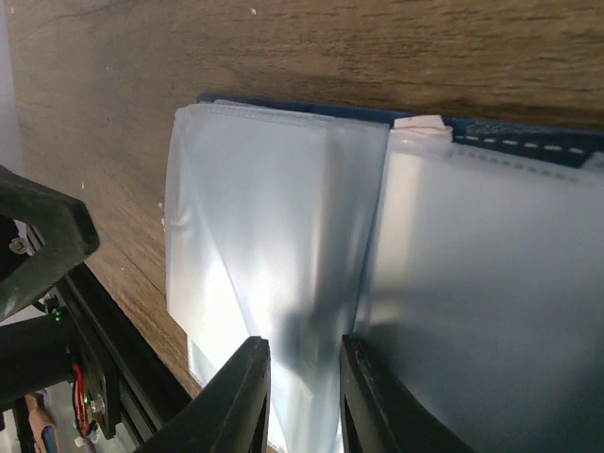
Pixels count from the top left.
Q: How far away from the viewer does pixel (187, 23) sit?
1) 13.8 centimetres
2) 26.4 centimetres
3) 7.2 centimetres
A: 1) 13.8 centimetres
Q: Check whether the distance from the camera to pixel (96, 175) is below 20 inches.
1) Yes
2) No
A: 1) Yes
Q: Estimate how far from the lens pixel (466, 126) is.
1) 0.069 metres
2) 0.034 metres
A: 1) 0.069 metres
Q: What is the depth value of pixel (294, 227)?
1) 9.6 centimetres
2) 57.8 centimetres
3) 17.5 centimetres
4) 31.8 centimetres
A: 1) 9.6 centimetres
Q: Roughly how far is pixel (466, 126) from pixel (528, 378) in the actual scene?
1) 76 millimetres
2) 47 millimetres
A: 2) 47 millimetres
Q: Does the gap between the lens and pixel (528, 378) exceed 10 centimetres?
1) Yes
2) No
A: 2) No
